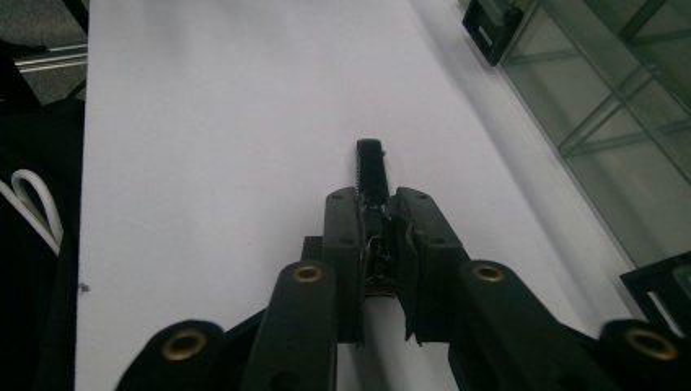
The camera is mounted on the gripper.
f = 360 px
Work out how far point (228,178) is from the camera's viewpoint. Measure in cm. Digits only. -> 12
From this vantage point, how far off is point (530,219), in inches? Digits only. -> 5
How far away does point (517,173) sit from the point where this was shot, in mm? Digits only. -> 129
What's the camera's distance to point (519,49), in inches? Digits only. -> 5
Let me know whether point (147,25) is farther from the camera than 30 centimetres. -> no
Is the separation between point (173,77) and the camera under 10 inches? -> yes
